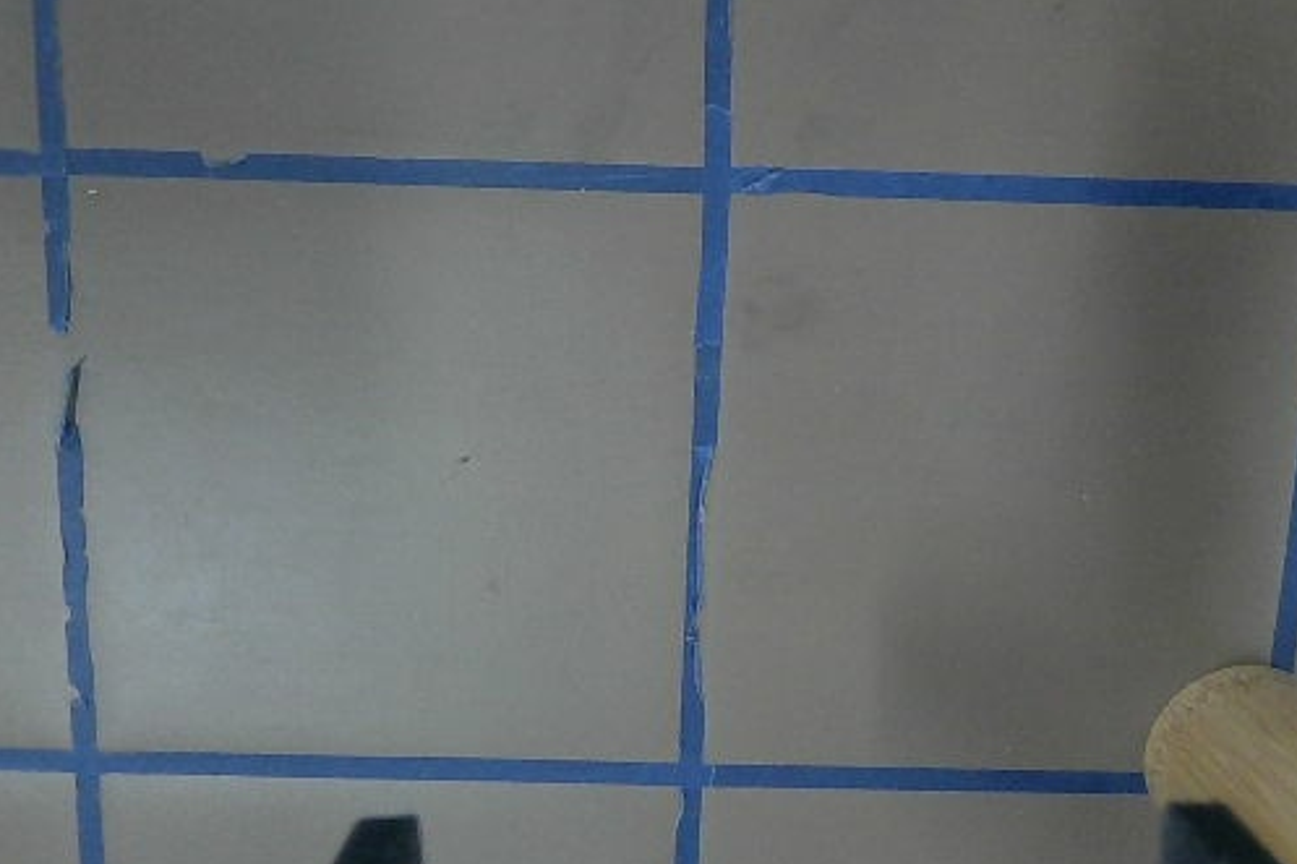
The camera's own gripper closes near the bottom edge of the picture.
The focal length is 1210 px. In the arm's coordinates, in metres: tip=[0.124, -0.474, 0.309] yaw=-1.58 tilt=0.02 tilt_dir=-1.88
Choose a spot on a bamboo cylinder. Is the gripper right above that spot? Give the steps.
Bamboo cylinder: pixel (1248, 742)
Where the gripper would land: (712, 451)
Offset right in the picture ≈ 0.192 m
Offset up in the picture ≈ -0.106 m
Picture right, in the arm's axes = (cos(yaw), sin(yaw)) = (cos(-1.58), sin(-1.58)) = (-0.009, -1.000)
Picture up, in the arm's axes = (-sin(yaw), cos(yaw)) = (1.000, -0.009)
Move = offset right * picture right + offset up * picture up = 0.192 * (-0.009, -1.000) + (-0.106) * (1.000, -0.009) = (-0.108, -0.191) m
Goal = tip + move = (0.124, -0.474) + (-0.108, -0.191) = (0.016, -0.665) m
Length of the move = sqrt((-0.108)^2 + (-0.191)^2) = 0.219 m
Lined up (within 0.02 m)? 0.219 >= 0.02, so no
